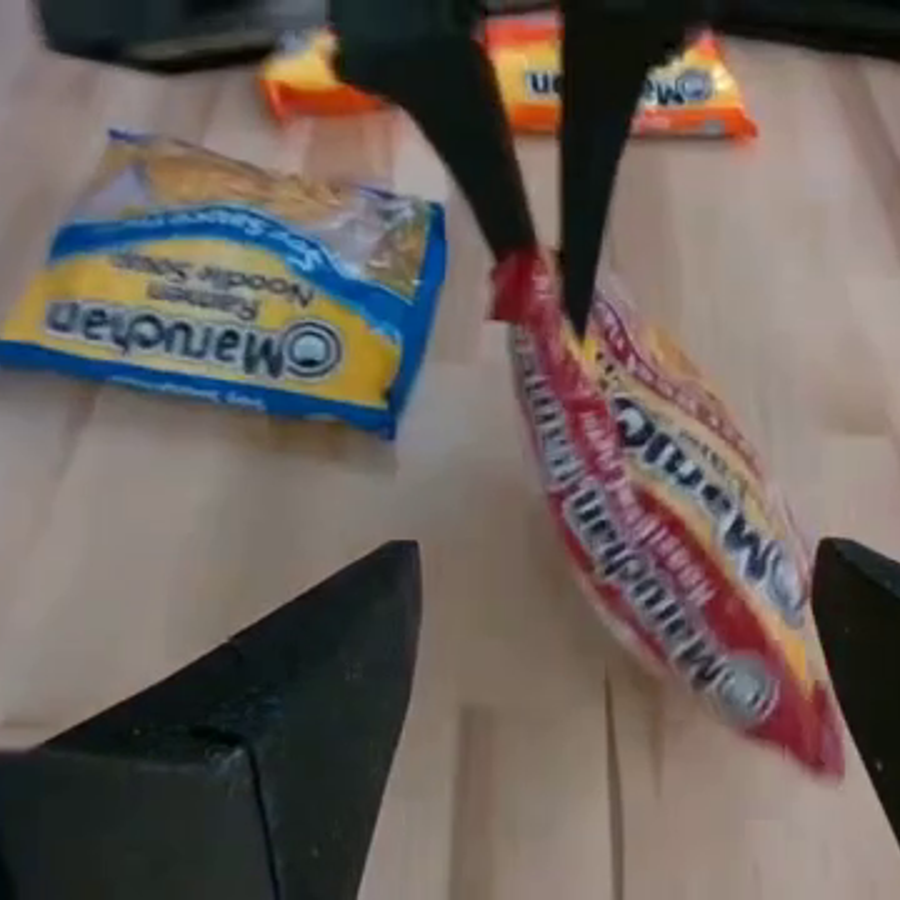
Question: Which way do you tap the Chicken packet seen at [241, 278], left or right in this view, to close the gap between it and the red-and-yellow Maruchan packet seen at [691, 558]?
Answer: Right.

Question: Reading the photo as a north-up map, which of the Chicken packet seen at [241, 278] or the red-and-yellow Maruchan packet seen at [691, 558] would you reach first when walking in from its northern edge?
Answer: The Chicken packet.

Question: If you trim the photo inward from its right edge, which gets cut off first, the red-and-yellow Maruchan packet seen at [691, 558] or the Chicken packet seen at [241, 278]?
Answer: The red-and-yellow Maruchan packet.

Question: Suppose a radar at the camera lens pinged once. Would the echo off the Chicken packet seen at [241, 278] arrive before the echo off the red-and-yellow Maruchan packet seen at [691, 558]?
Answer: No.

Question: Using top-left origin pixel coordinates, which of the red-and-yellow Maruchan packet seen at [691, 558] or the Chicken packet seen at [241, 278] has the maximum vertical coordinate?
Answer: The red-and-yellow Maruchan packet.

